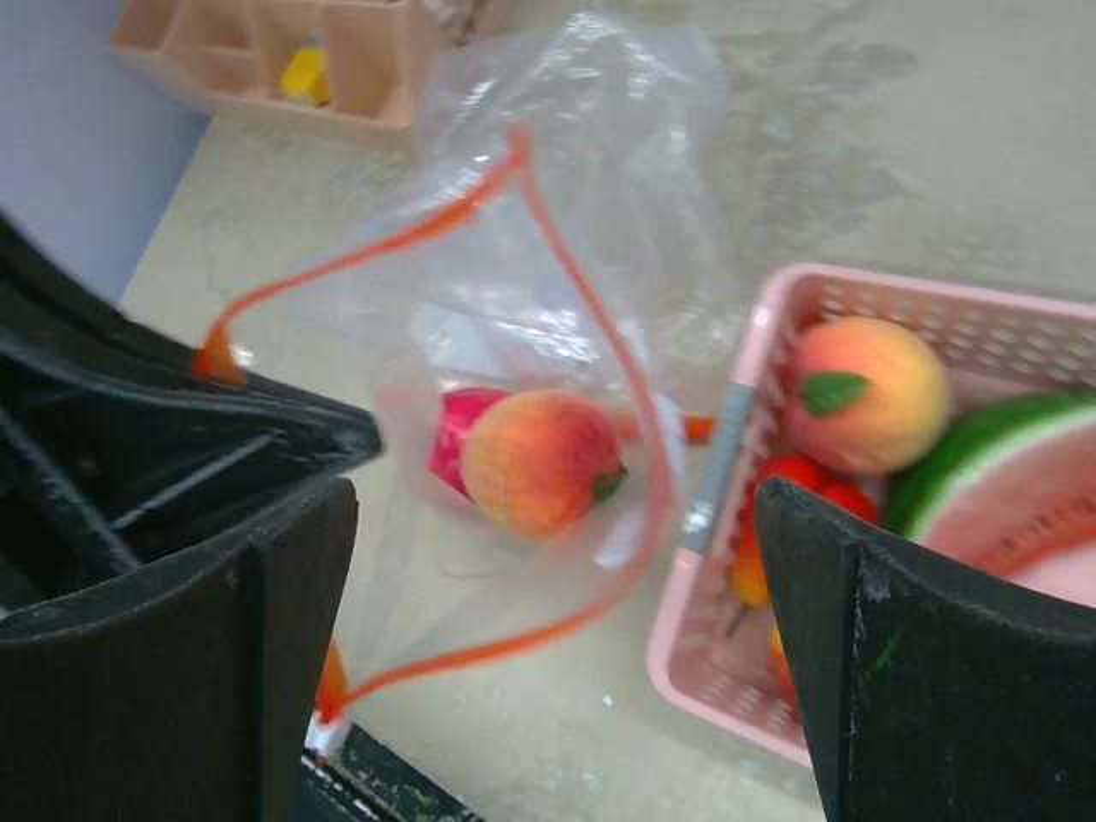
The peach at pixel column 542, row 463 is approximately 0.070 metres in width.
The estimated distance from the peach at pixel column 542, row 463 to the basket at pixel column 1006, row 343 is 0.215 metres.
